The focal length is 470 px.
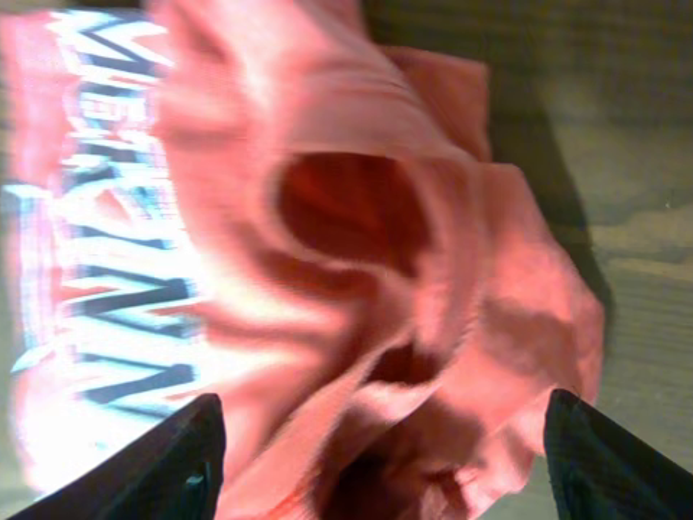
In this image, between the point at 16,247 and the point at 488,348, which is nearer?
the point at 488,348

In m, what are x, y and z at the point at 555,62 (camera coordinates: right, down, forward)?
(0.077, -0.073, 0.167)

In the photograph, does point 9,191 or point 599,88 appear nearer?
point 599,88

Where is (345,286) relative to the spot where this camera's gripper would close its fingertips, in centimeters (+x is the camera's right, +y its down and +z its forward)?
(-0.7, -2.6, 6.3)

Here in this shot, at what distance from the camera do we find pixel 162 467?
0.07 meters

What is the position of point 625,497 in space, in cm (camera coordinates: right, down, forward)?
(3.9, 3.4, 6.3)

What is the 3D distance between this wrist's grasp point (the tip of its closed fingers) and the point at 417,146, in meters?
0.09

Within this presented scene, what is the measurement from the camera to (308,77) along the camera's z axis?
152mm

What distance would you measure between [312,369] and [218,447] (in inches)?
2.64

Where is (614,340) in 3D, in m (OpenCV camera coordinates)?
(0.110, 0.033, 0.184)

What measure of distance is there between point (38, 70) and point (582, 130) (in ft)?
0.74

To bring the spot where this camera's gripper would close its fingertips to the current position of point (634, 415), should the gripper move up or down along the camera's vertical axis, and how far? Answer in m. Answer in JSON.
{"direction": "down", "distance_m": 0.031}

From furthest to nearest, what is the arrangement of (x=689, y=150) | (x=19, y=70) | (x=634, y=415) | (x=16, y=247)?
(x=16, y=247)
(x=19, y=70)
(x=634, y=415)
(x=689, y=150)

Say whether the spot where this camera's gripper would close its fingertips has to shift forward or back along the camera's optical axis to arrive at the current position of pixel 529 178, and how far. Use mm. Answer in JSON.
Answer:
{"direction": "forward", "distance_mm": 83}

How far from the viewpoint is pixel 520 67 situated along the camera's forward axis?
0.17m

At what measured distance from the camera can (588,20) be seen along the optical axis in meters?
0.16

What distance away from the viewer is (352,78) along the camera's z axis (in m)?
0.15

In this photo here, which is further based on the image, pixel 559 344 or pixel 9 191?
pixel 9 191

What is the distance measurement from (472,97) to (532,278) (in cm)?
7.1

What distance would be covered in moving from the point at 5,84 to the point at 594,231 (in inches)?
10.40

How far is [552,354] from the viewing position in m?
0.17

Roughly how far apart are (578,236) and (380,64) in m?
0.10

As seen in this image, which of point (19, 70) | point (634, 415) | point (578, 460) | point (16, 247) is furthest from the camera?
point (16, 247)

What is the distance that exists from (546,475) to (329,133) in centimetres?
17.4

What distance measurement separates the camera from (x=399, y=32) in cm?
17.7

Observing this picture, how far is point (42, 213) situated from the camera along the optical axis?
0.735 feet

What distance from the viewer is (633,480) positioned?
6.1 cm
